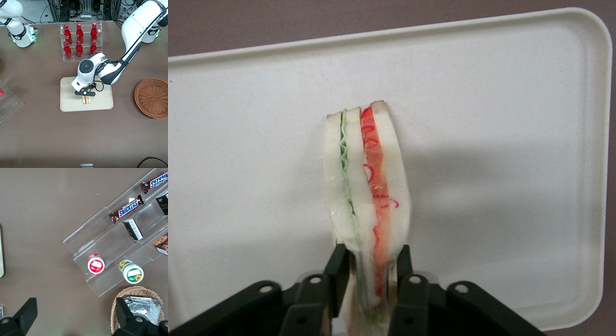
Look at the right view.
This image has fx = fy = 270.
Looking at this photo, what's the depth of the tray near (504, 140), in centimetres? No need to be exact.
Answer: The depth is 22cm.
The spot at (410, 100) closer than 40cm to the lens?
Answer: yes
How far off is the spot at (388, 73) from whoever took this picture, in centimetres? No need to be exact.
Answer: 20cm, roughly.
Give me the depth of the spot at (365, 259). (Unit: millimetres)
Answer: It's 142mm away.
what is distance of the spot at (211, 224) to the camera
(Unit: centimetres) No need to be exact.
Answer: Roughly 22cm from the viewpoint.
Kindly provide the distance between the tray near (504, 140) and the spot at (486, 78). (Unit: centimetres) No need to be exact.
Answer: Around 5cm, point to point.
